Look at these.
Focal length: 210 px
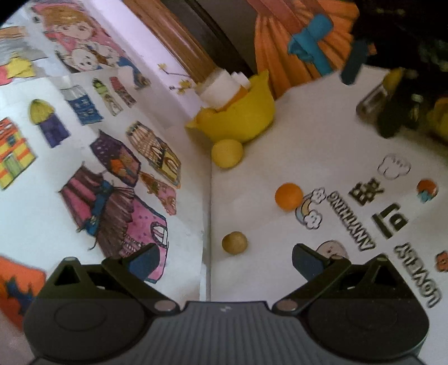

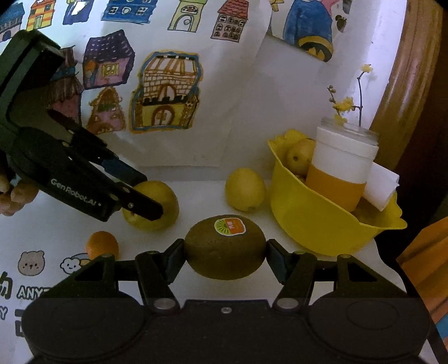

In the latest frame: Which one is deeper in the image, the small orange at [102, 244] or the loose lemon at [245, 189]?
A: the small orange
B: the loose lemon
B: the loose lemon

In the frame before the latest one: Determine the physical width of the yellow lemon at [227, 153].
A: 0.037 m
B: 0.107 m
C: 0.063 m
C: 0.063 m

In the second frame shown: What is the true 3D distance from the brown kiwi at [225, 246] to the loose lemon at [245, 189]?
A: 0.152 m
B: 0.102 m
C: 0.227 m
A: 0.152 m

